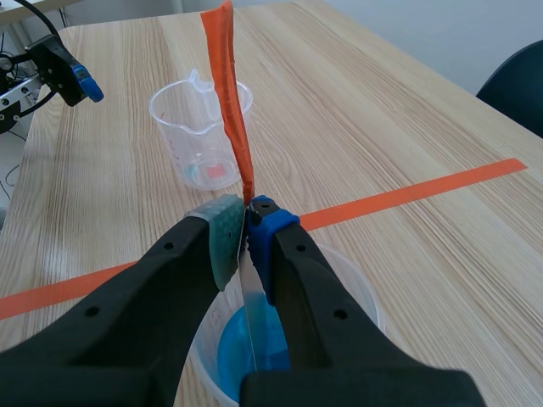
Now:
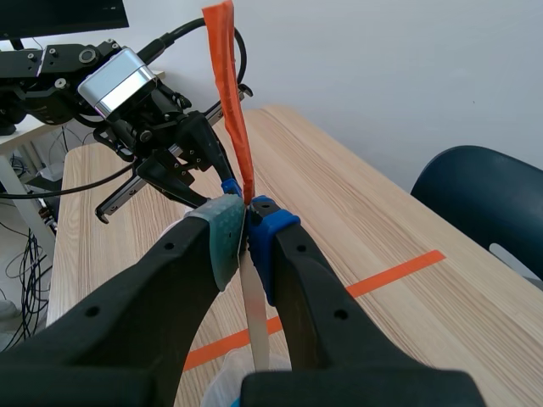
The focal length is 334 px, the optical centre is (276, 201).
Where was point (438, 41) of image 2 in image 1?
out of view
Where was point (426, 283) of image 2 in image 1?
[502, 194]
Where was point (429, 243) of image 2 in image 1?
[505, 151]
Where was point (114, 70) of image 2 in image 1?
out of view
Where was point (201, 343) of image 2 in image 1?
hidden
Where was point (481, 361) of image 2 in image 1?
out of view
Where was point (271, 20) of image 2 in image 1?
out of view
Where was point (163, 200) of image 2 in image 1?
[167, 83]
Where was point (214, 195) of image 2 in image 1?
hidden
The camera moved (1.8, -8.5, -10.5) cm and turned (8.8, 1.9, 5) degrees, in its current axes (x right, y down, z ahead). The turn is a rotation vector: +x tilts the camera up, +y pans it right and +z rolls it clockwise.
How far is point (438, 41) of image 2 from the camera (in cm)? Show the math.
Match in image 1: out of view, so can't triangulate
Estimated depth ≈ 81.3 cm
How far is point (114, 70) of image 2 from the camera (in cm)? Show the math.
Match in image 1: out of view, so can't triangulate
Estimated depth ≈ 20.1 cm
